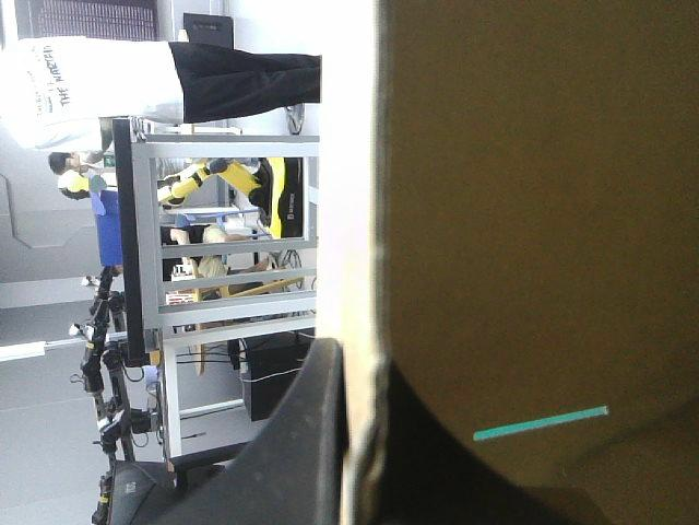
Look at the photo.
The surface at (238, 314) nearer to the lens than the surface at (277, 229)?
yes
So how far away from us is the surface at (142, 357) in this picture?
~1.60m
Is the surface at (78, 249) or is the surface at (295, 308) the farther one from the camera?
the surface at (78, 249)
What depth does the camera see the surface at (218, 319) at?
~1.74m
